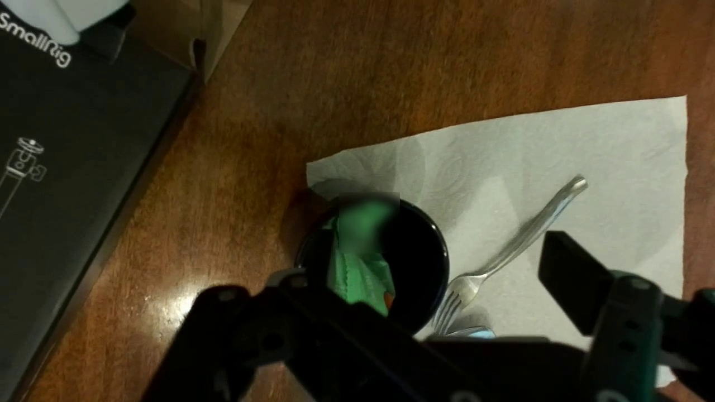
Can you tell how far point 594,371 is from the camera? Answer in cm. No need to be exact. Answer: 8
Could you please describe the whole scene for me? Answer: A brown wooden surface holds a round black container with something green and crumpled inside it, next to a metal fork on a white paper towel. A black box with SmallRig printed on it is on the left, and dark gripper parts appear along the bottom and right.
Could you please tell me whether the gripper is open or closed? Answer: It looks open.
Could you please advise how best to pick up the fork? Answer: Grip it gently by the handle.
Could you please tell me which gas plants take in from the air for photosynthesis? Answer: Carbon dioxide.
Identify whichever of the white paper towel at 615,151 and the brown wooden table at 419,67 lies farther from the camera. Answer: white paper towel
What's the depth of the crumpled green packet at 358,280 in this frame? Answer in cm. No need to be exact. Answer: 21
